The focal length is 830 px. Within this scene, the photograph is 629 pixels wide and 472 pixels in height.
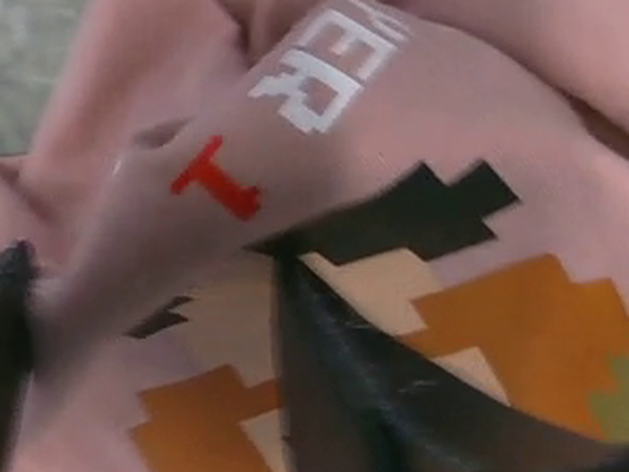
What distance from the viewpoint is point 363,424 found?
80 mm

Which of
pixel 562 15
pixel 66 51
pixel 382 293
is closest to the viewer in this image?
pixel 382 293

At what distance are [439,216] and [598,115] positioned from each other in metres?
0.062

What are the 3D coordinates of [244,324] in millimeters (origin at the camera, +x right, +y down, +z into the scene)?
(-14, 18, 169)

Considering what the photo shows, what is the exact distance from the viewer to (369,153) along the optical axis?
0.406ft

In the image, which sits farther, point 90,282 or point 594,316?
point 594,316

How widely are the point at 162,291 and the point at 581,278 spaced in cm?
6.8

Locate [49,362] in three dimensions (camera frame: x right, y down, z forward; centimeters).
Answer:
(-4.4, 2.1, 13.5)

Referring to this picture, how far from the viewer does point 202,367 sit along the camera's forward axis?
0.583ft

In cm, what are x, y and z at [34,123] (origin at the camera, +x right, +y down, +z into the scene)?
(-8.9, -3.6, 25.5)

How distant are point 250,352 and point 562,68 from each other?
0.283 feet

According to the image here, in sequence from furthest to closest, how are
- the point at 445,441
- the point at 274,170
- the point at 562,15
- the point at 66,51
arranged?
the point at 66,51
the point at 562,15
the point at 274,170
the point at 445,441

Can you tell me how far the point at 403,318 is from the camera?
150 millimetres

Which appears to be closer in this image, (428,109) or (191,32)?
(428,109)

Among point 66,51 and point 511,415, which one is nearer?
point 511,415

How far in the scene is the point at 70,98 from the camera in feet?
0.783

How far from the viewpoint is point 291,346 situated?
131mm

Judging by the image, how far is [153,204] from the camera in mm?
120

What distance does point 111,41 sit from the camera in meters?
0.232

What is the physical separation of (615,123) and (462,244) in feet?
0.188

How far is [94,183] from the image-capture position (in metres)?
0.239

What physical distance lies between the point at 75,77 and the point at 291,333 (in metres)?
0.140

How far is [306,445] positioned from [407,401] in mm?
32
